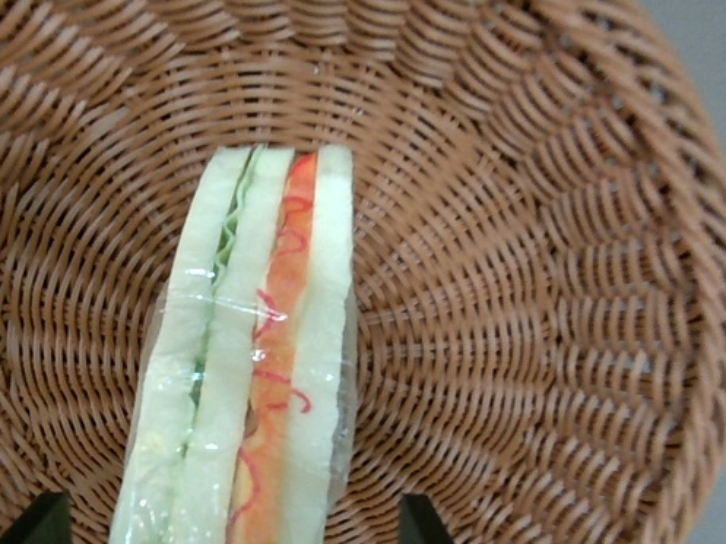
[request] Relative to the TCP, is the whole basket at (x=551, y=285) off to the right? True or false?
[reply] True
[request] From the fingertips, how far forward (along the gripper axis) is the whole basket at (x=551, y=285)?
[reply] About 58 mm
